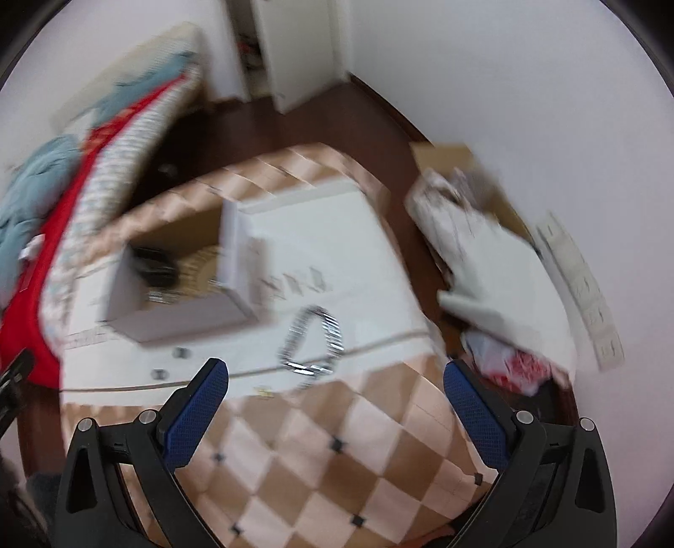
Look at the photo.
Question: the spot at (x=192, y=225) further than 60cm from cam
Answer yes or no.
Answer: no

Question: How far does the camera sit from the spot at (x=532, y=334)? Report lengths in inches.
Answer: 17.7in or so.

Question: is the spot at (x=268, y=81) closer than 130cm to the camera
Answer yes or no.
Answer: no

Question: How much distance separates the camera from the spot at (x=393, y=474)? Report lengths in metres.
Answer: Roughly 0.185m.

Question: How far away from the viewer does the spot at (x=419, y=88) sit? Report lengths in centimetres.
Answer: Around 90.7cm.

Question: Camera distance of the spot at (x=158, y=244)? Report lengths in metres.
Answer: 0.285m from the camera.

